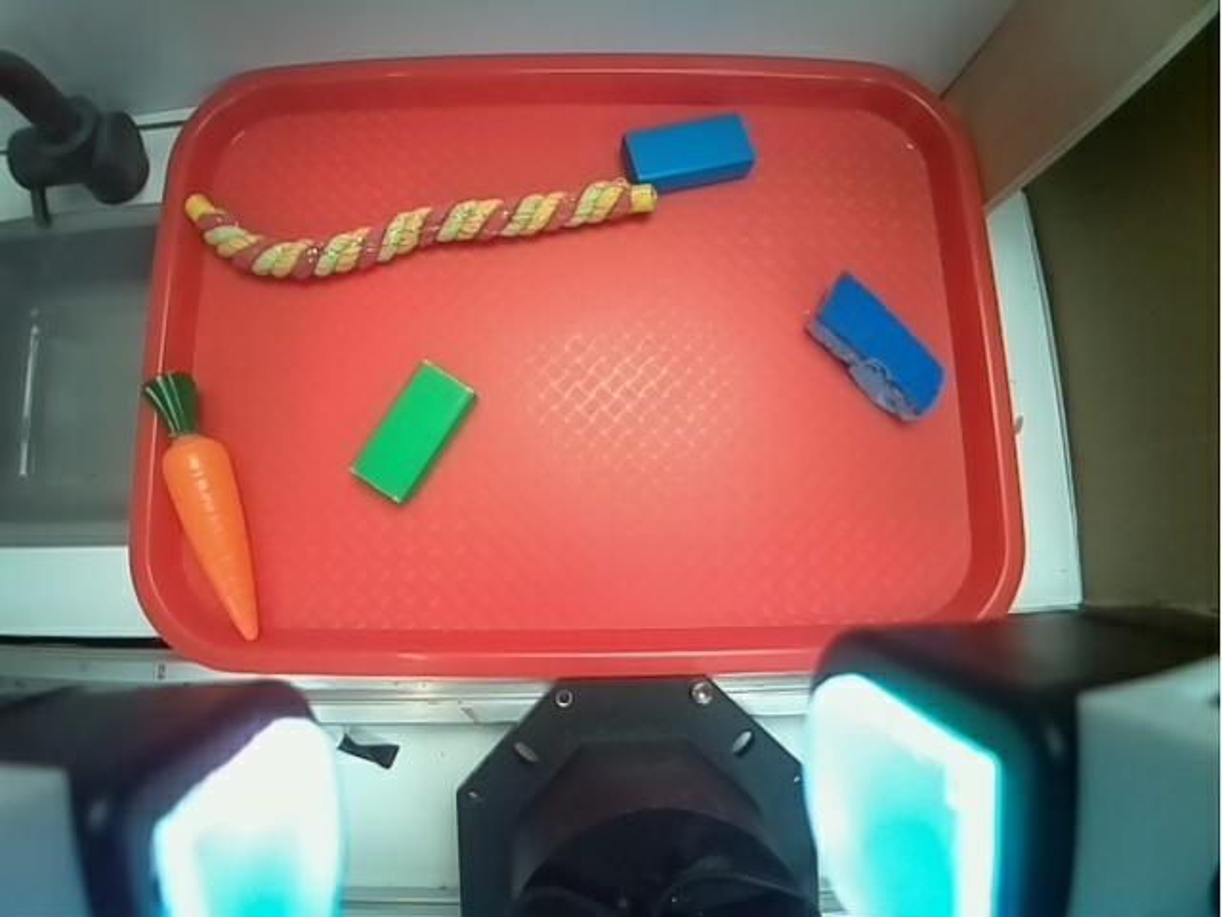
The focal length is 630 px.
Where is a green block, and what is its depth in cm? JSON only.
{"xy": [413, 434], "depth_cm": 28.5}
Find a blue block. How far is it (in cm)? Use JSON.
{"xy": [688, 153], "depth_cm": 30.7}
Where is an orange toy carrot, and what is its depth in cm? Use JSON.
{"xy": [207, 505], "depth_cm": 27.2}
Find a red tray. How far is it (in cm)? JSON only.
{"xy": [571, 640], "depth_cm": 28.1}
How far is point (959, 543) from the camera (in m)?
0.300
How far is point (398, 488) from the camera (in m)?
0.283
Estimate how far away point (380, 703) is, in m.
0.285
